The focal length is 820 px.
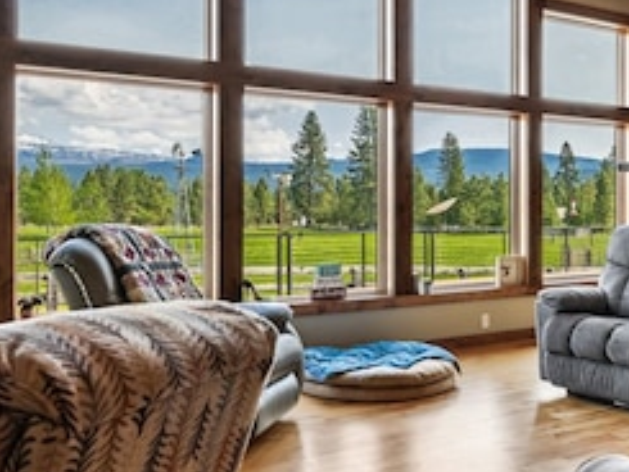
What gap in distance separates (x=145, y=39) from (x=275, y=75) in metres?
0.88

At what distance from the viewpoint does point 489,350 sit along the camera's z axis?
20.3 feet

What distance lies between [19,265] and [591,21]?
198 inches

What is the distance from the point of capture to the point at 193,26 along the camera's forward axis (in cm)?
538

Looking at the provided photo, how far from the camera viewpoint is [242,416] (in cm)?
118

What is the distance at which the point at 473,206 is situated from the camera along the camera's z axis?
6446mm

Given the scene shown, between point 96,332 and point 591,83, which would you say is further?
point 591,83

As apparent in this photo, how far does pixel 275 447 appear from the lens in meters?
3.83

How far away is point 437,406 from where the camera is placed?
14.8 ft

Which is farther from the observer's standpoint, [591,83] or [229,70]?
[591,83]

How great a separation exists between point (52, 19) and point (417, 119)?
264cm

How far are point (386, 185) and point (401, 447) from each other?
2.69m

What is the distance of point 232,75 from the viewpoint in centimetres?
542

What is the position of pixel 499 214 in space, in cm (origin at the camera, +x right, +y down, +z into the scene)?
(153, -18, 657)

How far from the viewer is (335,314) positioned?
5.80 metres

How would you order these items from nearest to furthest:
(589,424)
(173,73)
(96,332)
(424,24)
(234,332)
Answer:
(96,332) → (234,332) → (589,424) → (173,73) → (424,24)

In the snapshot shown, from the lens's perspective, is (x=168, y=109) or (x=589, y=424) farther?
(x=168, y=109)

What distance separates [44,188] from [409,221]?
8.34 ft

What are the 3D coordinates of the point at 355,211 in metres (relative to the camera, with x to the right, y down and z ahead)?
(0.32, -0.18, 6.02)

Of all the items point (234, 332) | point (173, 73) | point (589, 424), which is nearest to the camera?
point (234, 332)

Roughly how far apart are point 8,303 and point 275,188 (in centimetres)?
184

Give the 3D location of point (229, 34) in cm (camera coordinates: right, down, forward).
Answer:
(-54, -132, 540)

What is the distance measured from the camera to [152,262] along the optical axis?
4.23 meters
